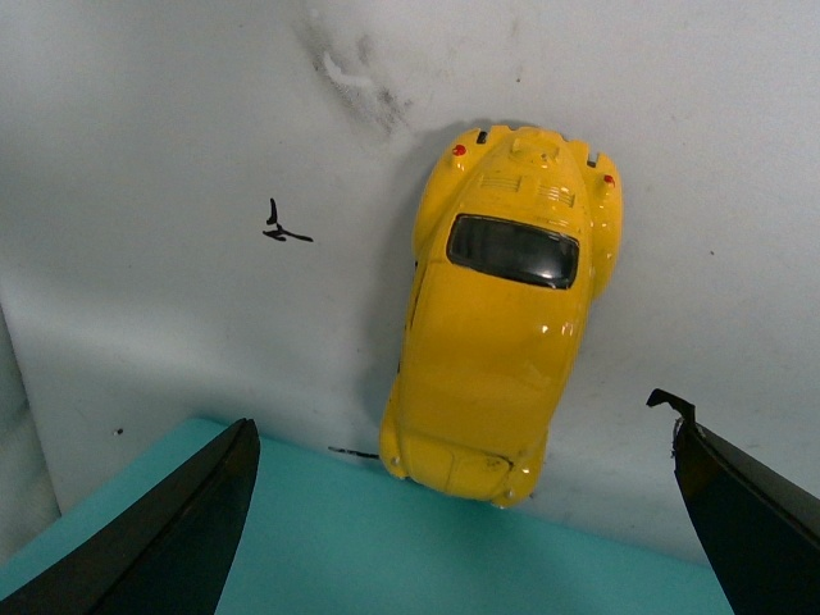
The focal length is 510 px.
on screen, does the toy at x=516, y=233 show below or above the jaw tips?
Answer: above
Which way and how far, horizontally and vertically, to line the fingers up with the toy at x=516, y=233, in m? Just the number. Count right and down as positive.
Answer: 0.012, -0.033
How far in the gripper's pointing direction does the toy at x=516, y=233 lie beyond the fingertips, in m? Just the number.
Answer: 0.018
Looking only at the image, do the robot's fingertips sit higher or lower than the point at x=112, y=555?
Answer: higher
